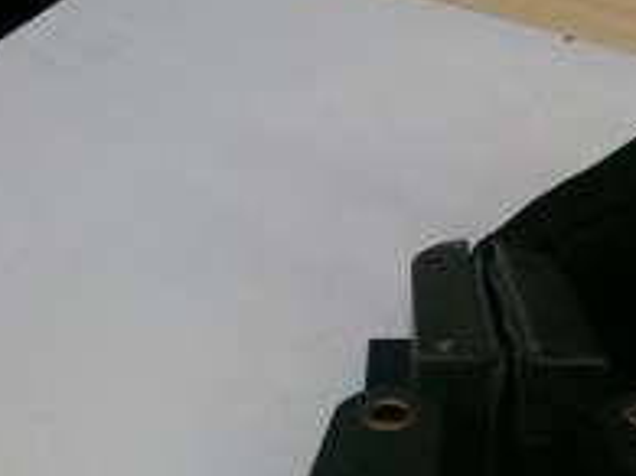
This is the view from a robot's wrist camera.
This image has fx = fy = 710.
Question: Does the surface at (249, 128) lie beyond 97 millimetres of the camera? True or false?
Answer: true

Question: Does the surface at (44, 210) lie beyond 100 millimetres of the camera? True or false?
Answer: true

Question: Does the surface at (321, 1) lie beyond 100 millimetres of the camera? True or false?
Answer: true

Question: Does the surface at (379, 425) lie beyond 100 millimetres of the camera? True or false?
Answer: false

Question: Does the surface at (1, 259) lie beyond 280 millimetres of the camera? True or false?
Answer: false

